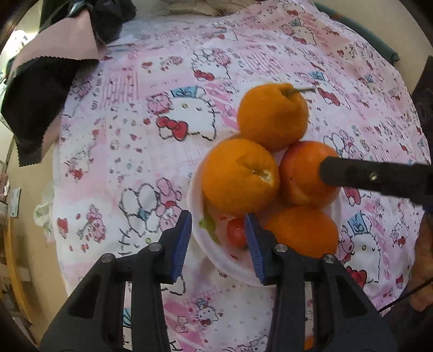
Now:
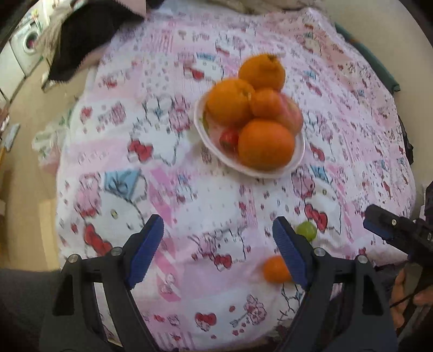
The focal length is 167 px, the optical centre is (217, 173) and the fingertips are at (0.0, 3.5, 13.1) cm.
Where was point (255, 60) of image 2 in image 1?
[264, 101]
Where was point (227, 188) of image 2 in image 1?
[257, 300]
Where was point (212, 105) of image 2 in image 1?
[212, 196]
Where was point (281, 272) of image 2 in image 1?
out of view
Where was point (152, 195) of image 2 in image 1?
[173, 326]
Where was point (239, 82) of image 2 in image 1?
[246, 148]
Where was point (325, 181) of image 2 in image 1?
[365, 232]
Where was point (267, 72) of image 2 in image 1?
[286, 119]
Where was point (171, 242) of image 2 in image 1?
out of view
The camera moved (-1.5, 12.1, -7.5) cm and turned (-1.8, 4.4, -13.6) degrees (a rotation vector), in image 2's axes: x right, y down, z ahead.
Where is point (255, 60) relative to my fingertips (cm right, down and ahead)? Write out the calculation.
In image 1: (264, 101)
Lens distortion: too large to triangulate
Estimated depth ≈ 22.0 cm
Right of the camera ≈ 6.1 cm
Down from the camera ≈ -18.2 cm
Offset = (right, down, depth) − fingertips = (6.1, -18.2, 22.0) − (0.0, 3.5, 13.1) = (6.1, -21.7, 8.9) cm
Between the fingers? no
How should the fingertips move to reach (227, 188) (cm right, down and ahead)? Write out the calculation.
In image 1: (257, 300)
Lens distortion: too large to triangulate
Estimated depth ≈ 22.7 cm
Right of the camera = (x − centre x) × depth / focal length = (227 − 217) × 22.7 / 167 = 1.4 cm
Down from the camera = (y − centre y) × depth / focal length = (188 − 173) × 22.7 / 167 = 2.0 cm
Offset = (right, down, depth) − fingertips = (1.4, 2.0, 22.7) − (0.0, 3.5, 13.1) = (1.4, -1.5, 9.6) cm
Between the fingers? no
